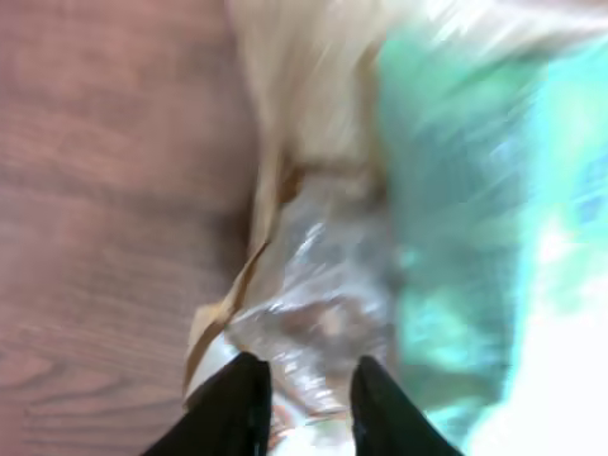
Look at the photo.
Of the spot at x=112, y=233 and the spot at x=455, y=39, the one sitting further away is the spot at x=112, y=233.
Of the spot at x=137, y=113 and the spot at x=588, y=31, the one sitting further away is the spot at x=137, y=113.
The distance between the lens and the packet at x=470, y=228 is 14 cm.
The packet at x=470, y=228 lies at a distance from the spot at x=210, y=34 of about 11 cm.
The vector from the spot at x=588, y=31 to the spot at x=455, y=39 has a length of 4 cm.
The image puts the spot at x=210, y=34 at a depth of 13 cm.
